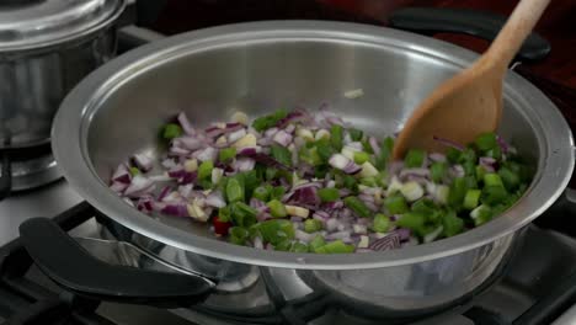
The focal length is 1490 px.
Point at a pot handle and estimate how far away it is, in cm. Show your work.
Position in the image: (106, 275)
Opposite edges: (22, 240), (202, 299)
Apparent size = √((202 - 22)² + (299 - 240)²) = 189 px
Actual size ≈ 10.3 cm
Depth = focal length · actual size / apparent size = 1490 · 10.3 / 189 = 81.2 cm
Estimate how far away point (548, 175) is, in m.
0.879
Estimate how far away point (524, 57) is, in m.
0.999
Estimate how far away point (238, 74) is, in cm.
105.2
